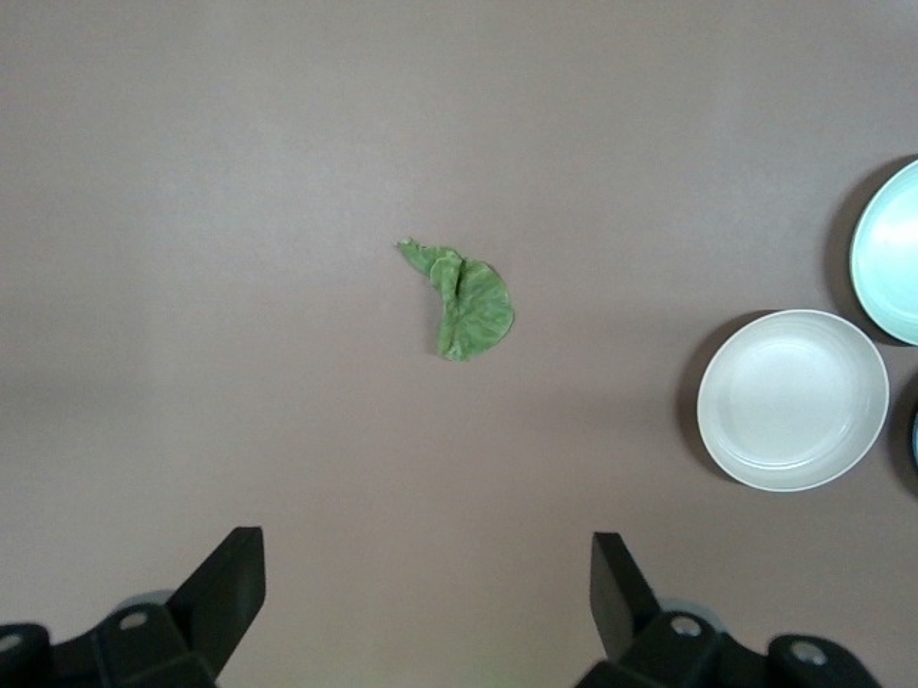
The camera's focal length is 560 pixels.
Relative to the camera, the beige plate at 792,399 sits at a depth of 597 mm.
The real width of the beige plate at 792,399 is roughly 203 mm.
The camera is separated from the mint plate at 892,252 by 569 mm.
